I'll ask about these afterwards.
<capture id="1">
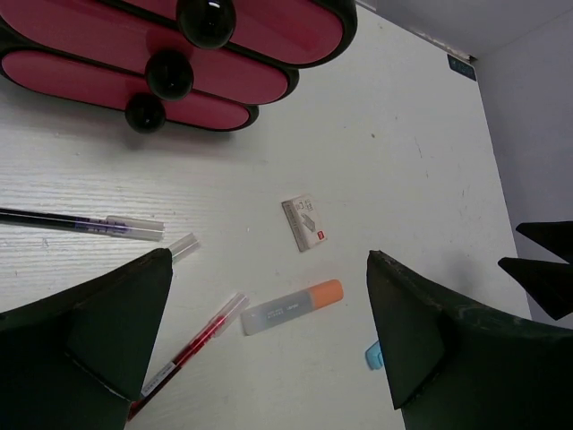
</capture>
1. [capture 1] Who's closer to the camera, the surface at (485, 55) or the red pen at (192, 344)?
the red pen at (192, 344)
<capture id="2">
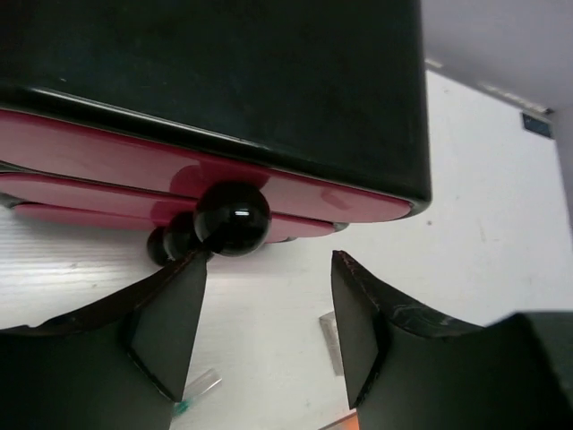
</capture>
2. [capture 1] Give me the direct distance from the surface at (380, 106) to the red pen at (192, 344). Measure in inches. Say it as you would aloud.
sixteen inches
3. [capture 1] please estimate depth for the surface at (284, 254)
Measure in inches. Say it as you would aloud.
fourteen inches
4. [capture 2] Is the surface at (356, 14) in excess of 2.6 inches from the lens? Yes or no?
yes
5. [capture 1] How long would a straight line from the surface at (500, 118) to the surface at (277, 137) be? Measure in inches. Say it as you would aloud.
twenty-four inches
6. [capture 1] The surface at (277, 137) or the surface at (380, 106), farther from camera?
the surface at (380, 106)
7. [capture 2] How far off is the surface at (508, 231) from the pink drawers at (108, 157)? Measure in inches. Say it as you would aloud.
twenty-two inches
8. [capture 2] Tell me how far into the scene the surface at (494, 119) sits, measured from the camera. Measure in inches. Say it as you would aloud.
twenty-two inches
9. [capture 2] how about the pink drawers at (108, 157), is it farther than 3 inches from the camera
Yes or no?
yes
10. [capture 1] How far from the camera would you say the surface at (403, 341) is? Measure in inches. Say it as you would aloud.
four inches
